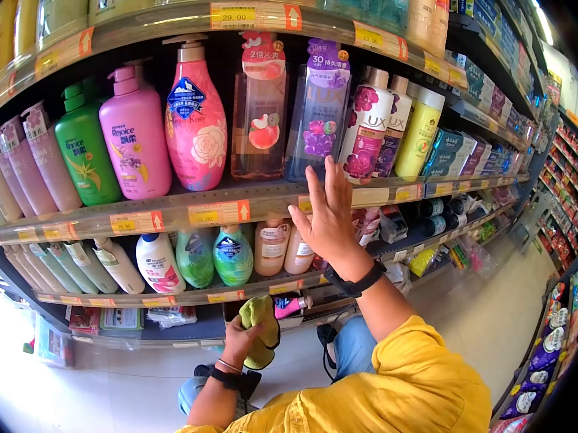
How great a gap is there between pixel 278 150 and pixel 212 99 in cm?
14.4

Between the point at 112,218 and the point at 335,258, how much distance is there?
0.353m

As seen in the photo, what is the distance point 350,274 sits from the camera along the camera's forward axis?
1.049 ft

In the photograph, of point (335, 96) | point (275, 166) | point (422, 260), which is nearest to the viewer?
point (335, 96)

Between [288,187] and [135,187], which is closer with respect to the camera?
[135,187]

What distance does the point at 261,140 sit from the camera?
0.310 m

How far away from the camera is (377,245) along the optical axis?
697 mm

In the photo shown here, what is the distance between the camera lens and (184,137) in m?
0.253

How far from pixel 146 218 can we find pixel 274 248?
27.8 cm

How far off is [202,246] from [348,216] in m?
0.293

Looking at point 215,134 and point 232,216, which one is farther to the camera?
point 232,216

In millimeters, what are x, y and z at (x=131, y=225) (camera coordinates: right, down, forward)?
(-242, 17, 278)

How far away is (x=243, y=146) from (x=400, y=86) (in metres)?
0.302

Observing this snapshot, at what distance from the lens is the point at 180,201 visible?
12.24 inches

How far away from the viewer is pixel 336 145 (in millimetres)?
335

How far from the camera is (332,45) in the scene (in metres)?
0.220

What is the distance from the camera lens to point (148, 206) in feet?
0.972

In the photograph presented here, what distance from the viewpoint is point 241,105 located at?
0.909 ft

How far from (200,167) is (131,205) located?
0.437ft

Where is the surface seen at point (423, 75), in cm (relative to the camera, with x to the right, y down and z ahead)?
(33.6, -32.9, 37.9)

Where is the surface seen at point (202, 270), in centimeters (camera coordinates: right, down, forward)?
(-19.3, 12.4, 46.3)

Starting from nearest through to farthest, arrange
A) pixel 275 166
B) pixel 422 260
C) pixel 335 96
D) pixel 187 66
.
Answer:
pixel 187 66 < pixel 335 96 < pixel 275 166 < pixel 422 260
